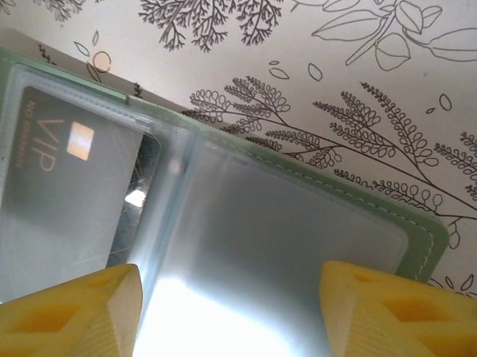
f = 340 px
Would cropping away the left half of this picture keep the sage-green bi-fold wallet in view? No.
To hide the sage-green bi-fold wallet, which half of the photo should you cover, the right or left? Left.
